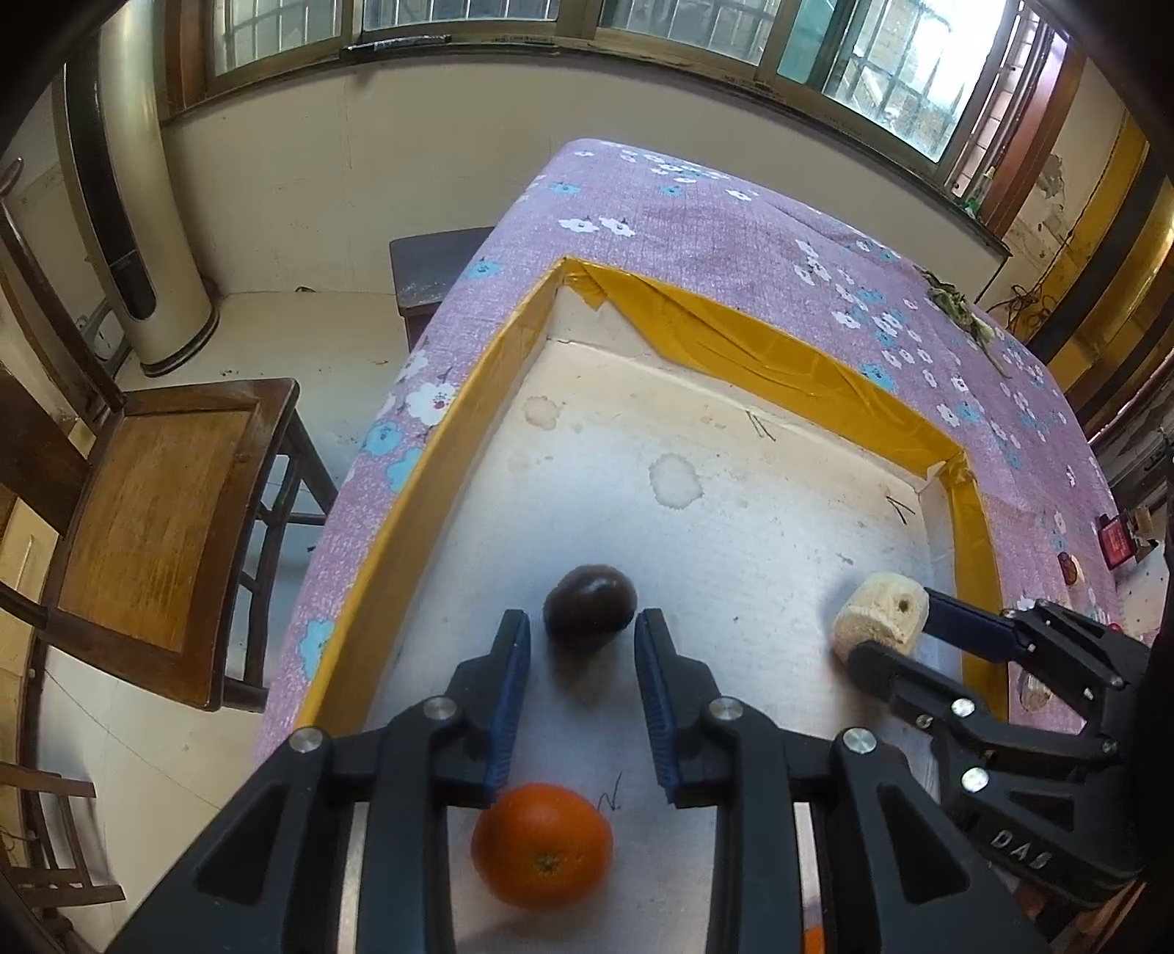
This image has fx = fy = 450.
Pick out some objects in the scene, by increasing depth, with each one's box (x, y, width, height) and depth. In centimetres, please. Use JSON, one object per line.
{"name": "dark brown round object", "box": [543, 564, 94, 90], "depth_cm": 11.4}
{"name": "purple floral tablecloth", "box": [258, 140, 860, 617], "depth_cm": 29.4}
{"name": "dark wooden stool", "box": [389, 227, 103, 122], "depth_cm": 65.7}

